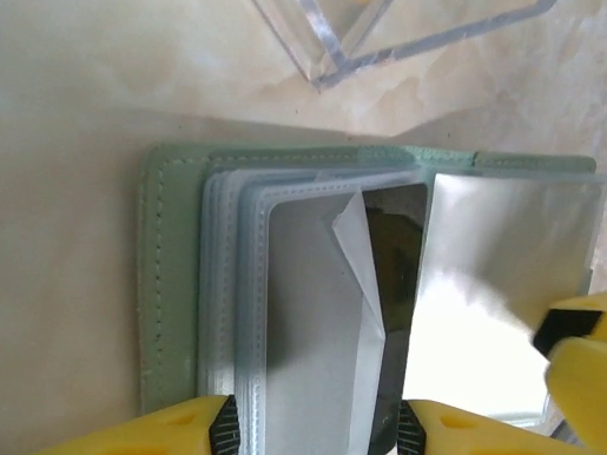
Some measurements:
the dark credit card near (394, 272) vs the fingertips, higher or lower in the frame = higher
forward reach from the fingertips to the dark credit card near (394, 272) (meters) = 0.04
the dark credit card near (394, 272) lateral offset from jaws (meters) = 0.02 to the right
